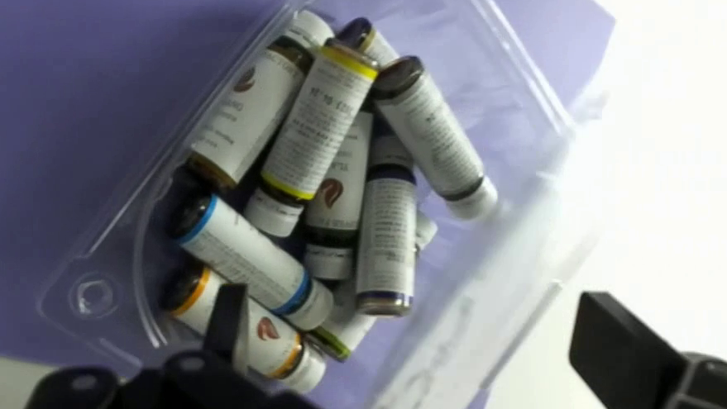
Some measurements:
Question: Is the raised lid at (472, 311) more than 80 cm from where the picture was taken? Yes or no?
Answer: no

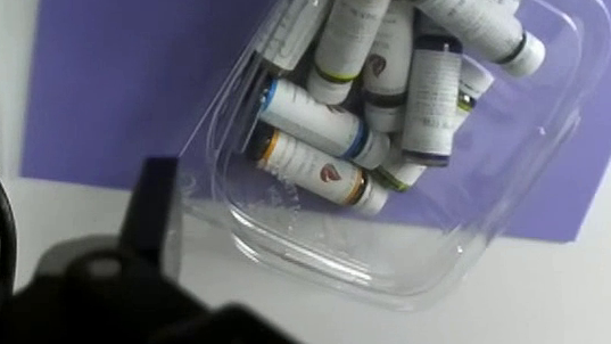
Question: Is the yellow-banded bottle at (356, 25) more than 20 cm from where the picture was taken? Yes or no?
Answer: yes

